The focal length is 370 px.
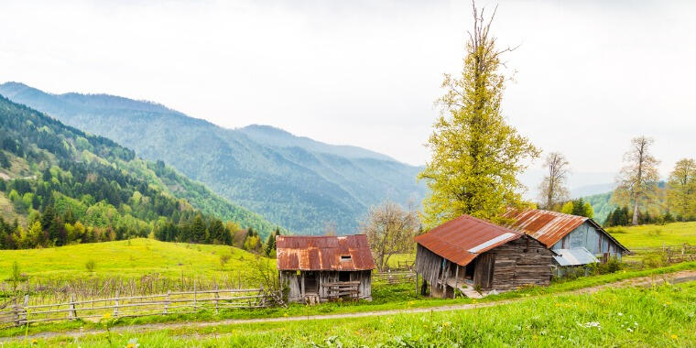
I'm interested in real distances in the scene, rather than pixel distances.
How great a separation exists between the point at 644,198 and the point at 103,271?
93163mm

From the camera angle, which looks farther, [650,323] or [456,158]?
[456,158]

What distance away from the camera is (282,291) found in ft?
95.3

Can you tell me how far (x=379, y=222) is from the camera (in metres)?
56.3

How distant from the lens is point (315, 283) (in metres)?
30.2

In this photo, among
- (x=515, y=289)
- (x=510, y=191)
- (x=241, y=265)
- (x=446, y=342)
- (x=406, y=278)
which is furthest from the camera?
(x=241, y=265)

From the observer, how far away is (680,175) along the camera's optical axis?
78.4 meters

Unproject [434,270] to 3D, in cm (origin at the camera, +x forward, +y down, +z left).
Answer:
(2906, 764, -684)

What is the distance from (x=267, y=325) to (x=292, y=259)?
1306 cm

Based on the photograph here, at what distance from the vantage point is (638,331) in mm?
7465

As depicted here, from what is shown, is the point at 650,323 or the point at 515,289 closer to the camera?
the point at 650,323

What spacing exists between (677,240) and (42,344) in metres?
67.7

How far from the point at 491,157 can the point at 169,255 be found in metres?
70.5

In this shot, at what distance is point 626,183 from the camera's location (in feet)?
219

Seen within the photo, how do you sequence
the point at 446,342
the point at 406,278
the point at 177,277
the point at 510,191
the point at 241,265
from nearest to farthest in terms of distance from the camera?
the point at 446,342
the point at 510,191
the point at 406,278
the point at 177,277
the point at 241,265

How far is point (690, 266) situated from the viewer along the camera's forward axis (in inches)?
1028

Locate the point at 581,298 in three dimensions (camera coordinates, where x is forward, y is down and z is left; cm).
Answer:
(1102, 372, -698)

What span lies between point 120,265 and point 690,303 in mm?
74922

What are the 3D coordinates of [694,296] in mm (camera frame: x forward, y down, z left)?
(10844, 3607, -10226)

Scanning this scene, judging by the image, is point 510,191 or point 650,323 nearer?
point 650,323

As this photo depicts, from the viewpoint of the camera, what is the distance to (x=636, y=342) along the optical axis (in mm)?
6812

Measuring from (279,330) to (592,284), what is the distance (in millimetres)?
21915

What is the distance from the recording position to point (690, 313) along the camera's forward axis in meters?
8.39
